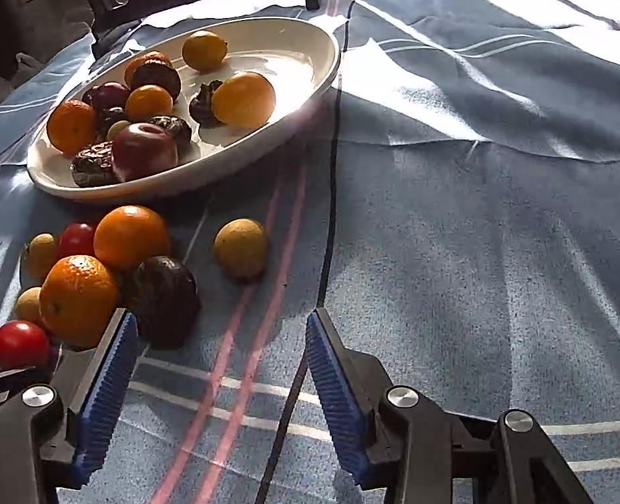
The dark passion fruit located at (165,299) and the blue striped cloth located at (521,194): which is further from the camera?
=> the blue striped cloth
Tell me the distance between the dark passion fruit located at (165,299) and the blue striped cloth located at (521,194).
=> around 0.175 meters
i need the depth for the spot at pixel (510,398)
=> around 0.127 meters
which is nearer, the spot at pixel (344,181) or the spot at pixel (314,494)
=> the spot at pixel (314,494)
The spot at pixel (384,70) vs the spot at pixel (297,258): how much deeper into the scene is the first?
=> around 0.107 meters
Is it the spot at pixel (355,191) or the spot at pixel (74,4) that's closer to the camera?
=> the spot at pixel (355,191)
